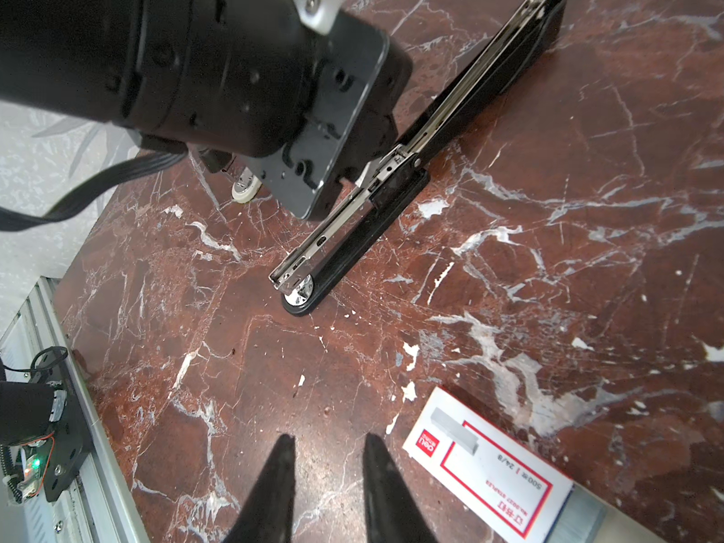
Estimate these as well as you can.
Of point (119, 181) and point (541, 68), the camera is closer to point (119, 181).
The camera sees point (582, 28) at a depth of 0.24 m.
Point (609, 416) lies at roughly 0.16 m from the camera.
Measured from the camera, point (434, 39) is 0.30 m away.
